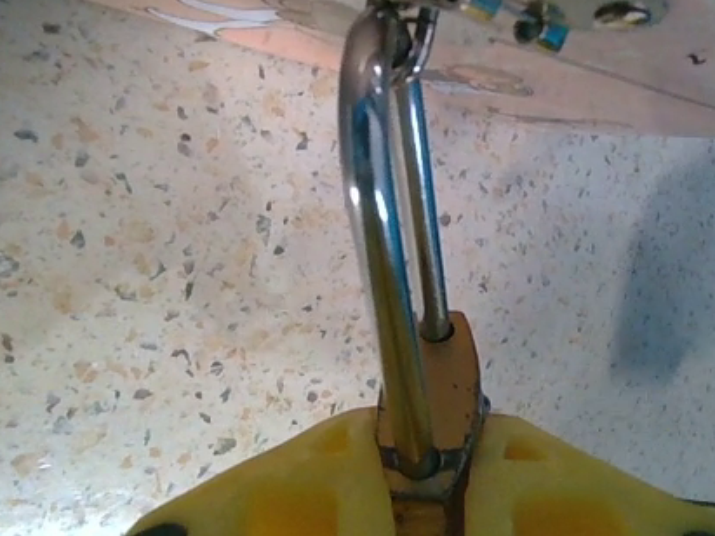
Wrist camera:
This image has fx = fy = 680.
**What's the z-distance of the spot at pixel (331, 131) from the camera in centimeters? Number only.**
13.5

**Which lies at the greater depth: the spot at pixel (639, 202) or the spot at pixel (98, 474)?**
spot at pixel (639, 202)

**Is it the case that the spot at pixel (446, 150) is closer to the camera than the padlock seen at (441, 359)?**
No

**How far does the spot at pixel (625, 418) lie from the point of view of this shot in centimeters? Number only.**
24.5

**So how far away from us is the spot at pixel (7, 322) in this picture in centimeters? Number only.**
10.3

